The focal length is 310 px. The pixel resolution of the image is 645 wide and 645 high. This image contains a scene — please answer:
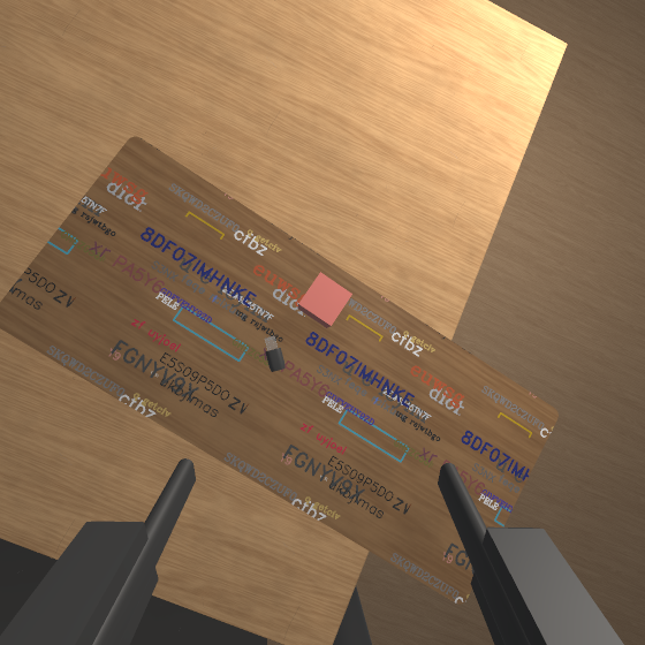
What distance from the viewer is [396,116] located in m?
0.397

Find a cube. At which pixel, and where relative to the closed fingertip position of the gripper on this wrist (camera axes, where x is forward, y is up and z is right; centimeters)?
(324, 301), offset (21.3, 7.8, 0.4)

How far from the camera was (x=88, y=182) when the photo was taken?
0.351 meters

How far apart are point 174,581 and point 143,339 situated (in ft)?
0.863

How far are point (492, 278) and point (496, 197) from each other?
2.632ft

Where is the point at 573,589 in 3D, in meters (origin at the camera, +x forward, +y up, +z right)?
(0.069, -0.060, 0.057)

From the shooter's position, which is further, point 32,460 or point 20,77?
point 20,77

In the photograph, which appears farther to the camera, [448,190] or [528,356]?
[528,356]

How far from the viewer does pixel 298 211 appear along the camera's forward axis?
374mm

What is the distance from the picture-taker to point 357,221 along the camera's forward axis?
381mm

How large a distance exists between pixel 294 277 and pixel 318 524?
0.287 m

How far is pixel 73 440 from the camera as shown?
12.96 inches

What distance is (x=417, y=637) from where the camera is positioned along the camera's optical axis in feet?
3.240

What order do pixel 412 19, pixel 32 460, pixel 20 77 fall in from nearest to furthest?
1. pixel 32 460
2. pixel 20 77
3. pixel 412 19

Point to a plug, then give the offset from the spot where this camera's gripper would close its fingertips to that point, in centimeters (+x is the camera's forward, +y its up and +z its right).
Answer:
(274, 355), offset (23.1, 1.8, -5.2)

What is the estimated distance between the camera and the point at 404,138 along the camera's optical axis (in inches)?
15.57

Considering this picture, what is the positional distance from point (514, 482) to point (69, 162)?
0.647 metres

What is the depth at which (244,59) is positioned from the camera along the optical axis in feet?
1.250

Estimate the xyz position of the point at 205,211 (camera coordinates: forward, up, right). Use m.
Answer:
(0.362, 0.131, -0.138)
